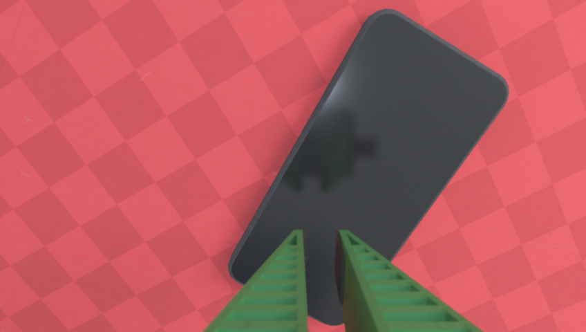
point x=335, y=139 depth estimate	0.155 m
the phone @ x=374, y=151 camera distance	0.156 m
closer to viewer point x=138, y=305 vs point x=341, y=23	point x=341, y=23
sensor-to-point x=535, y=269 distance	0.181 m
point x=311, y=251 depth value	0.171 m
depth reading for point x=106, y=271	0.186 m
